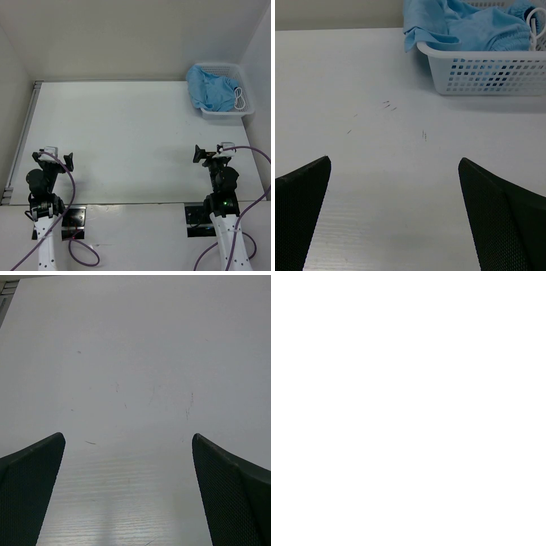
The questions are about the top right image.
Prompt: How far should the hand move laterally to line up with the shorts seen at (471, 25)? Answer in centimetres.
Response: It's 14.4 centimetres right.

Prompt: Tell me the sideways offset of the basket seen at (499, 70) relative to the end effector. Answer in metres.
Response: It comes to 0.148 metres right.

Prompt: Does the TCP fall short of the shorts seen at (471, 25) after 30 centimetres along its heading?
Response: yes

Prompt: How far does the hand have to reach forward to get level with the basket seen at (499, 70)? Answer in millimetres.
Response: Approximately 204 millimetres.

